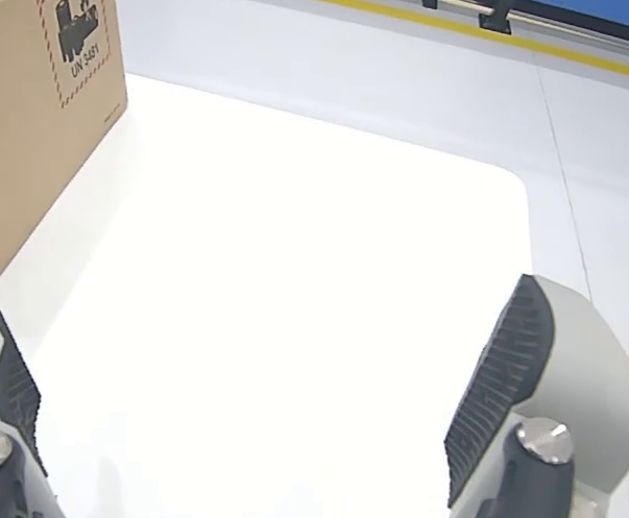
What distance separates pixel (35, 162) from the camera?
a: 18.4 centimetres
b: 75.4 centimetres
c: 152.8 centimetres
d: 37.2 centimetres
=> d
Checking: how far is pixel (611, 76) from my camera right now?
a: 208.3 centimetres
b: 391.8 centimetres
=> a
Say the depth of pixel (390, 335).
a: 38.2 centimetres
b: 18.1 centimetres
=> a
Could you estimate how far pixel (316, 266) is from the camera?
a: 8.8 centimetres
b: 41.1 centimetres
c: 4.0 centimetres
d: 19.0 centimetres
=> b
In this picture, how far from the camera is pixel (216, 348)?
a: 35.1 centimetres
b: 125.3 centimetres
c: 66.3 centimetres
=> a
